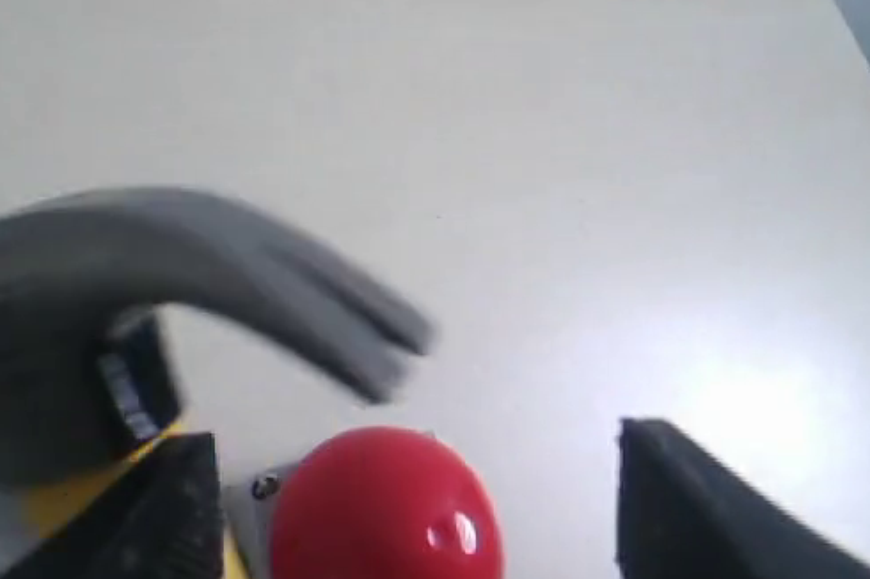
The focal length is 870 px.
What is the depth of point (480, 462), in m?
0.409
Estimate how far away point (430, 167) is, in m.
0.467
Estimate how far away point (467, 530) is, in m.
0.308
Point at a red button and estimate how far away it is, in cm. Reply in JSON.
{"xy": [386, 549], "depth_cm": 29.5}
